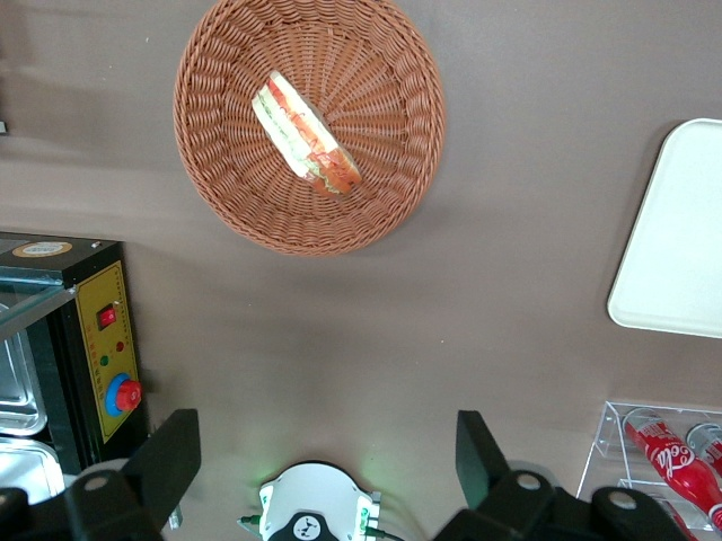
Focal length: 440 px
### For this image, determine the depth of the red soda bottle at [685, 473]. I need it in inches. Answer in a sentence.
Along the camera's viewing axis, the red soda bottle at [685, 473] is 21.1 inches out.

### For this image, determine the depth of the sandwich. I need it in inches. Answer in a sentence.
By my estimate, the sandwich is 17.0 inches from the camera.

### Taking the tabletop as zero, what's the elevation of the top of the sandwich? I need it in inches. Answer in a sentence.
Measured up from the tabletop, the highest point of the sandwich is at 5.1 inches.

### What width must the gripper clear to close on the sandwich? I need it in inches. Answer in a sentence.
Edge to edge, the sandwich spans 2.0 inches.

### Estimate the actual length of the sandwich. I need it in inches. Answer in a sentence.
The object referred to as the sandwich is roughly 5.8 inches long.

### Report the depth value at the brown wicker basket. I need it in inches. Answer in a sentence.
From where the picture was taken, the brown wicker basket is about 19.4 inches away.

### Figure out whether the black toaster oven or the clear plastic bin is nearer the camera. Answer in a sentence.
The nearer to the camera, of the clear plastic bin and the black toaster oven, is the black toaster oven.

